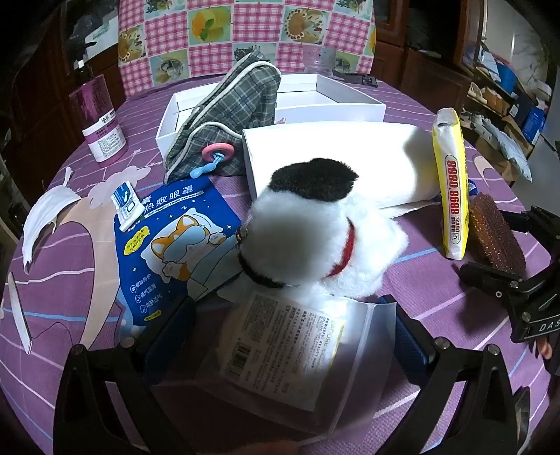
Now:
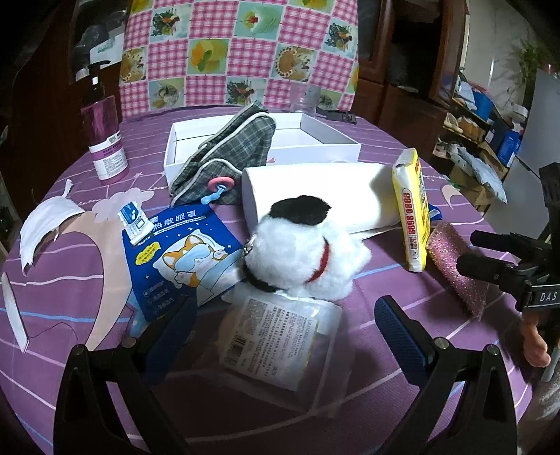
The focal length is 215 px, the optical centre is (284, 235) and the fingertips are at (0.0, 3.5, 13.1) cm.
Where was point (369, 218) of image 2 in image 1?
[403, 191]
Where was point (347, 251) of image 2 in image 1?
[378, 237]
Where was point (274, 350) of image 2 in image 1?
[285, 361]
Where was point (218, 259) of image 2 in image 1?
[214, 244]
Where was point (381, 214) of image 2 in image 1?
[417, 186]
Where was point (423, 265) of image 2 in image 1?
[463, 251]
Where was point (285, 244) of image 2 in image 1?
[291, 228]
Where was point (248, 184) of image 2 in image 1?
[246, 149]
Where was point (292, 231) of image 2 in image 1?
[302, 210]
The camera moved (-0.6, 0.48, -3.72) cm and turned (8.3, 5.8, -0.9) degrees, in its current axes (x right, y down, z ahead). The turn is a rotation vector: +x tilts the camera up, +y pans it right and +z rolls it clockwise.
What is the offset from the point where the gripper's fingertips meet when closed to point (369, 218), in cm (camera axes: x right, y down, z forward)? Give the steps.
In image 1: (403, 191)
Lens distortion: too large to triangulate
Depth ≈ 16.9 cm
Right of the camera ≈ 7.0 cm
Down from the camera ≈ -1.3 cm
From the fingertips = (right, down, depth) - fingertips = (7.0, -1.3, 16.9) - (0.0, 3.5, 13.1) = (7.0, -4.8, 3.8) cm
If I closed now, would that point be between the fingertips? no
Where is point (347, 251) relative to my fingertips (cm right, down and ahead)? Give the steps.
In image 1: (378, 237)
Lens distortion: small
With the camera's turn undone = (378, 237) rotated by (-8.3, -5.8, 0.9) degrees = (354, 269)
Shift in y = 269 - 251 = 18 px
Pixels from centre = 269 - 235 = 34 px
Depth = (focal length * move down - pixels from centre * move ahead) / shift = (215 * 0.48 - 34 * (-3.72)) / 18 = (103.2 - (-126.48)) / 18 = 229.68 / 18 = 12.8 cm
Right of the camera = (x - centre x) * depth / focal length = (347 - 284) * 12.8 / 215 = 3.8 cm
Down from the camera = (y - centre y) * depth / focal length = (251 - 235) * 12.8 / 215 = 1.0 cm
From the fingertips = (right, down, depth) - fingertips = (3.8, 1.0, 12.8) - (0.0, 3.5, 13.1) = (3.8, -2.5, -0.3) cm
If I closed now, would that point be between the fingertips? no
